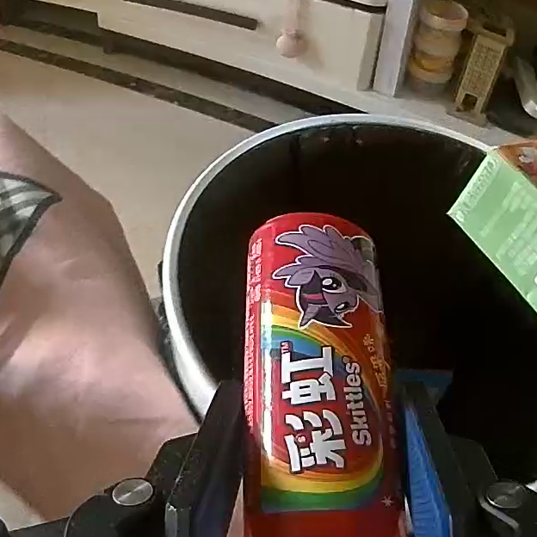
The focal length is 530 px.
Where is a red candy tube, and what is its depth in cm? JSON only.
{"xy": [321, 485], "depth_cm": 9.2}
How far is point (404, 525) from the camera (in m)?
0.093
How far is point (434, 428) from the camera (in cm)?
9.7
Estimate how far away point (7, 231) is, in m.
0.220
